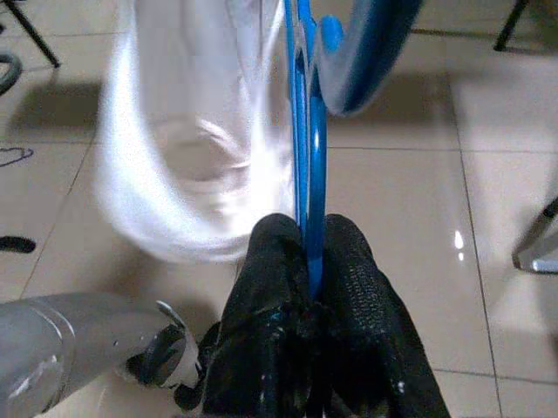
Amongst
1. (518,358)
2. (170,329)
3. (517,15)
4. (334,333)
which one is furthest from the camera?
(517,15)

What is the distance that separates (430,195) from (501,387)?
43.0cm

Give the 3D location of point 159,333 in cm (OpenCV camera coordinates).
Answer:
(-14.9, 16.0, 45.1)

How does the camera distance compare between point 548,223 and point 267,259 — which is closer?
point 267,259

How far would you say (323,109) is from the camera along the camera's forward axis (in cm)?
6.5

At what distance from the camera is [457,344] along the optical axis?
28.53 inches

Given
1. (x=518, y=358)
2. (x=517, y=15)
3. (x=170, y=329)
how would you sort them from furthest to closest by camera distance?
(x=517, y=15), (x=518, y=358), (x=170, y=329)

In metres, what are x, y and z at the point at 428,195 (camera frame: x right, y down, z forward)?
(0.380, -0.030, 0.882)

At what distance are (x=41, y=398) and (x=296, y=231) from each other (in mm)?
315

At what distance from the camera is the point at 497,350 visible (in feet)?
2.329

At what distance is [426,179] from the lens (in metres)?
0.902

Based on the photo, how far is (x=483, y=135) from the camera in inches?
36.92

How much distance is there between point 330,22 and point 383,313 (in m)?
0.053

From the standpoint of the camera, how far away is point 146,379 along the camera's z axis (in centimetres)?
43.6

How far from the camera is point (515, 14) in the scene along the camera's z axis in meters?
0.947

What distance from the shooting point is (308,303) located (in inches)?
2.45

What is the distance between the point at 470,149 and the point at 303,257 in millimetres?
1004

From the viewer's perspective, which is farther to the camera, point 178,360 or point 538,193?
point 538,193

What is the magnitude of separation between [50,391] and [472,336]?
74.4 cm

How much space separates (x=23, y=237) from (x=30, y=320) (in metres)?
0.857

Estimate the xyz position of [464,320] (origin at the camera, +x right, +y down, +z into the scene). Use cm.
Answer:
(39.6, 24.0, 74.3)

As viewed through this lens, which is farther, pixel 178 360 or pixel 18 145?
pixel 18 145

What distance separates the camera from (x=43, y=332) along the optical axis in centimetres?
28.8
